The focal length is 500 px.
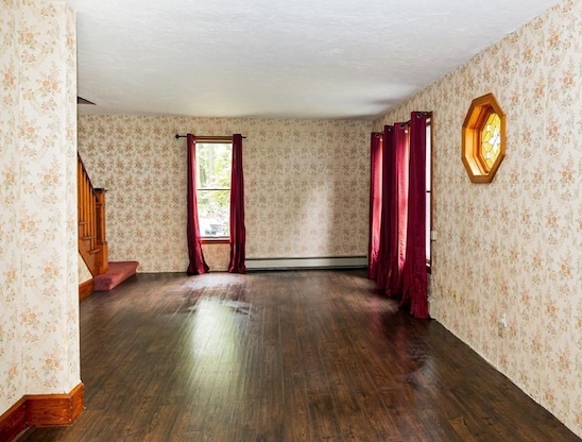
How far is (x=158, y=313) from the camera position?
569cm

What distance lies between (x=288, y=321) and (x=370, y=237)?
293cm

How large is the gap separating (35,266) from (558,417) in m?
3.33

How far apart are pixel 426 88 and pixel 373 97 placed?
0.82 metres

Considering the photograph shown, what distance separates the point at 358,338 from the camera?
468 centimetres

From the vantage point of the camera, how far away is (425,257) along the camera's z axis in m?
5.48

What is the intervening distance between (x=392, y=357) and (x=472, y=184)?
66.7 inches

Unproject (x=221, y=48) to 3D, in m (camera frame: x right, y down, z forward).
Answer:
(-0.58, -1.43, 4.18)

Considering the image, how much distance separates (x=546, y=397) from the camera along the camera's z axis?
315 centimetres

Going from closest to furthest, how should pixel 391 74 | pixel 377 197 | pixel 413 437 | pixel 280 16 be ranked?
pixel 413 437 → pixel 280 16 → pixel 391 74 → pixel 377 197

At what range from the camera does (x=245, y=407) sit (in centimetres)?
321

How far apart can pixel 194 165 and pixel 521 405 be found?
6.34 metres

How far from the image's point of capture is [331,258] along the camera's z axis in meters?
8.84

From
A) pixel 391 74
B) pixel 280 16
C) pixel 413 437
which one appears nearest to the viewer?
pixel 413 437

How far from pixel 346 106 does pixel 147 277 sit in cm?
411

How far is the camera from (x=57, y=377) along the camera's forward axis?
3043mm

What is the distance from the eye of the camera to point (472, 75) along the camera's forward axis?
4447mm

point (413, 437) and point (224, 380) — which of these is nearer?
point (413, 437)

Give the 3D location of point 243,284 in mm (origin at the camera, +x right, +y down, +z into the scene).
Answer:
(-713, 957, 7520)

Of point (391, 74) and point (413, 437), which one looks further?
point (391, 74)

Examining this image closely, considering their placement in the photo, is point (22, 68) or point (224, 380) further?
point (224, 380)

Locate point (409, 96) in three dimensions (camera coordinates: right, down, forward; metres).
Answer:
(1.50, -1.58, 6.31)

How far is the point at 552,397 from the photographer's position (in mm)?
3080
